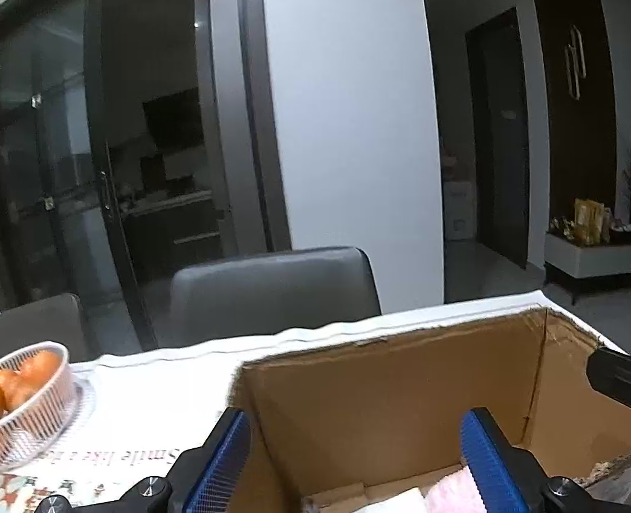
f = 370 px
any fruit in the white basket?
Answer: yes, orange-colored fruit
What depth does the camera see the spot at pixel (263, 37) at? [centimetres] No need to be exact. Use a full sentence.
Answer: The spot at pixel (263, 37) has a depth from the camera of 118 cm.
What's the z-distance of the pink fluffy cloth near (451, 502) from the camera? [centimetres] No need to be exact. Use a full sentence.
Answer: The pink fluffy cloth near (451, 502) lies at roughly 20 cm from the camera.
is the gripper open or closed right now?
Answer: It's open, with a wide gap between the two fingers.
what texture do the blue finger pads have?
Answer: fine ridges
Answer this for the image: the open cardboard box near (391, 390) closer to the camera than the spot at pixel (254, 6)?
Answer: Yes.
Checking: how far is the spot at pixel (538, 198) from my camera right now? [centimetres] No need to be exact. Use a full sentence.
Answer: Seen from the camera, the spot at pixel (538, 198) lies at a depth of 228 cm.
